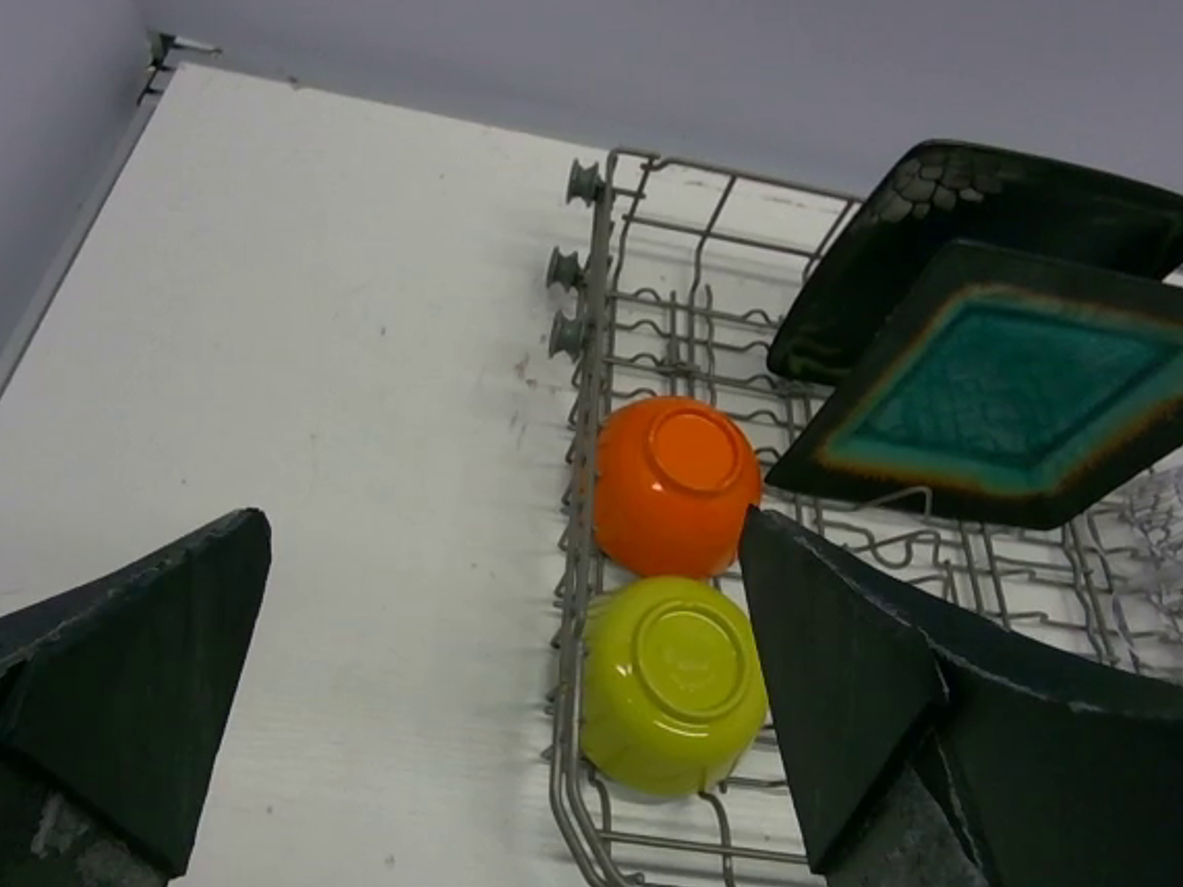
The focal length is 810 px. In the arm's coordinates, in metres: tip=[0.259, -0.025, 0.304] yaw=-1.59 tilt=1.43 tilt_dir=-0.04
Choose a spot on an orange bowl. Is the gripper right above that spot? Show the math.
Orange bowl: pixel (678, 465)
Going straight down, the gripper lands at: (420, 817)
Gap right in the image: about 0.125 m
Gap up in the image: about 0.169 m
Image right, in the arm's axes = (cos(yaw), sin(yaw)) = (cos(-1.59), sin(-1.59)) = (-0.019, -1.000)
Image up, in the arm's axes = (-sin(yaw), cos(yaw)) = (1.000, -0.019)
Move = gap right * image right + gap up * image up = 0.125 * (-0.019, -1.000) + 0.169 * (1.000, -0.019) = (0.167, -0.128) m
New position = tip + move = (0.259, -0.025) + (0.167, -0.128) = (0.426, -0.153) m
Distance to move = sqrt(0.167^2 + (-0.128)^2) = 0.210 m
Lined up (within 0.02 m)? 0.210 >= 0.02, so no
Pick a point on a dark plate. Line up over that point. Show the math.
Dark plate: pixel (949, 191)
Going straight down, the gripper lands at: (420, 817)
Gap right in the image: about 0.249 m
Gap up in the image: about 0.280 m
Image right, in the arm's axes = (cos(yaw), sin(yaw)) = (cos(-1.59), sin(-1.59)) = (-0.019, -1.000)
Image up, in the arm's axes = (-sin(yaw), cos(yaw)) = (1.000, -0.019)
Move = gap right * image right + gap up * image up = 0.249 * (-0.019, -1.000) + 0.280 * (1.000, -0.019) = (0.275, -0.254) m
New position = tip + move = (0.259, -0.025) + (0.275, -0.254) = (0.534, -0.279) m
Distance to move = sqrt(0.275^2 + (-0.254)^2) = 0.374 m
Already lined up (within 0.02 m)? 0.374 >= 0.02, so no
